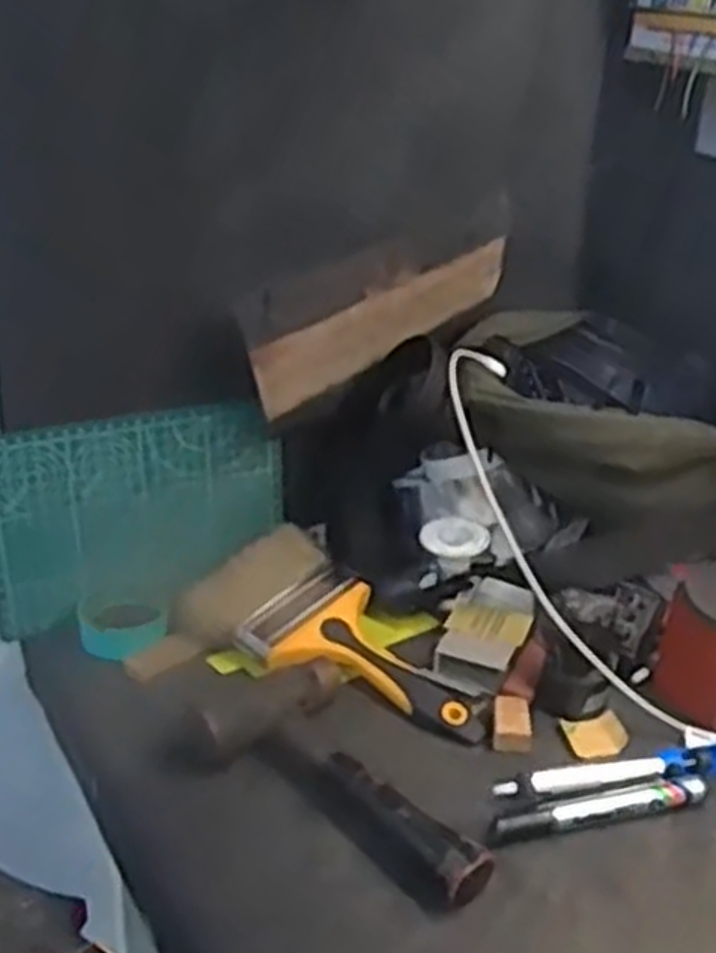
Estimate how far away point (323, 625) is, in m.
0.717
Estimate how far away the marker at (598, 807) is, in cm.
63.9
